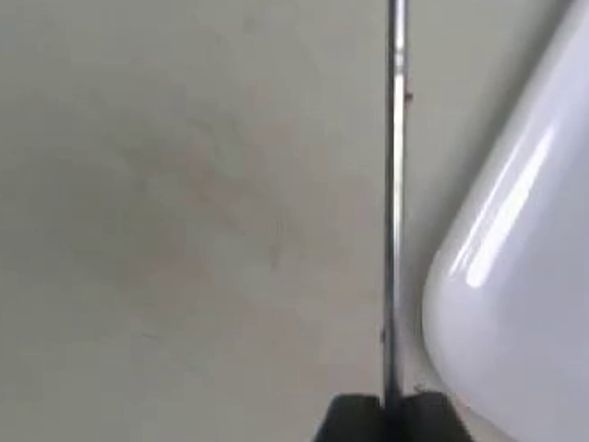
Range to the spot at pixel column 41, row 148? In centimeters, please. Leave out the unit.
39.4
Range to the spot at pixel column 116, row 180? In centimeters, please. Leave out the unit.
35.7
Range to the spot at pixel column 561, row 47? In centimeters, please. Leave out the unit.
23.8
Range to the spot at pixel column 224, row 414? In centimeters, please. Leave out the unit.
29.0
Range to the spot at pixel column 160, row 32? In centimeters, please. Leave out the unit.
36.5
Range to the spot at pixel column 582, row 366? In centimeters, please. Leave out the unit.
21.7
